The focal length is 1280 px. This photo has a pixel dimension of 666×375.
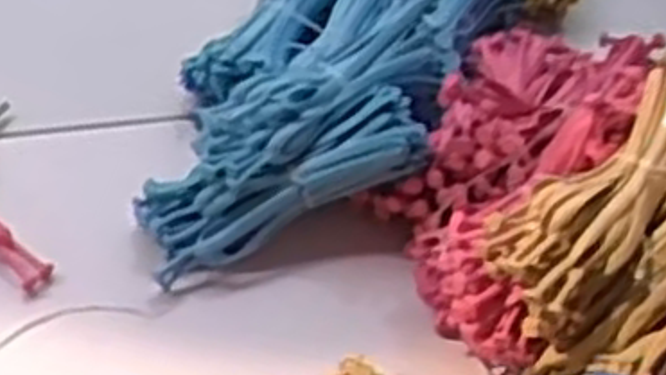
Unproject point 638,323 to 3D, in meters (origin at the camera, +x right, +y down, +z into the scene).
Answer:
(0.183, 0.083, 0.793)

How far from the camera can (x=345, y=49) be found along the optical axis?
928 millimetres

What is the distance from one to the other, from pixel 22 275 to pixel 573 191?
1.203 ft

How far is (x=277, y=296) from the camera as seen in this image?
0.91 metres

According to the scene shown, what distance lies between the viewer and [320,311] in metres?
0.92

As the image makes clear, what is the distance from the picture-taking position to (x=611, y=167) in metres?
0.81

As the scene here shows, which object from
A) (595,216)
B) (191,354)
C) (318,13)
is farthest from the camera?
(318,13)

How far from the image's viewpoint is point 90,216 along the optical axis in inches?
35.28

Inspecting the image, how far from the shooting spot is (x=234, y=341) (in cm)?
90.8

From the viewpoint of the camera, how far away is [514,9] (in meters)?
1.05

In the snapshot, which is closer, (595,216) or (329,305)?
(595,216)

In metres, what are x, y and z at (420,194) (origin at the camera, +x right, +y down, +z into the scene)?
(0.060, 0.005, 0.895)

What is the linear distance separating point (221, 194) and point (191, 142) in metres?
0.07

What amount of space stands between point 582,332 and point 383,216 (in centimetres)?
17.1

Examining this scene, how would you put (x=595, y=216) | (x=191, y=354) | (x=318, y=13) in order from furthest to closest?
(x=318, y=13) → (x=191, y=354) → (x=595, y=216)

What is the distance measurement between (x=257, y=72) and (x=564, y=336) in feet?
0.96

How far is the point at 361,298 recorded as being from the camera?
93.1cm

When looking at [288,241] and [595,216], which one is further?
[288,241]

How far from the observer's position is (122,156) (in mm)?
934

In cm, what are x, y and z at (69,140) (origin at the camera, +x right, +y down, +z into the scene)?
(-19.6, -3.5, 93.8)

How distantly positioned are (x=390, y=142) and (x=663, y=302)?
0.21 m

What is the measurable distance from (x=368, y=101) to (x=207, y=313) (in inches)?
7.34

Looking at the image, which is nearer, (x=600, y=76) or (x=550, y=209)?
(x=550, y=209)
